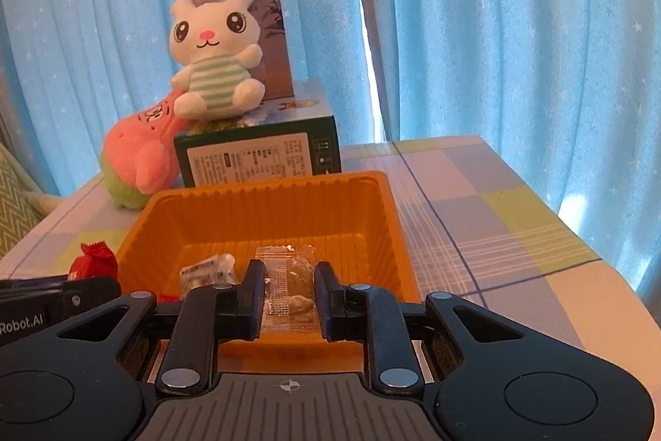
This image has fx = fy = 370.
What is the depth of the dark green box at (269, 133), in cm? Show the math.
Physical span ≈ 20.2 cm
Edges: (175, 147), (335, 124)
Apparent span = sqrt((335 - 175)^2 + (147 - 124)^2) = 162 px
Distance from the camera = focal length * physical span / apparent span = 370 * 20.2 / 162 = 46.1 cm
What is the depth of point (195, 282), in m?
0.326
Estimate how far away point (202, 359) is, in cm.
6.2
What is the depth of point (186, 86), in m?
0.464
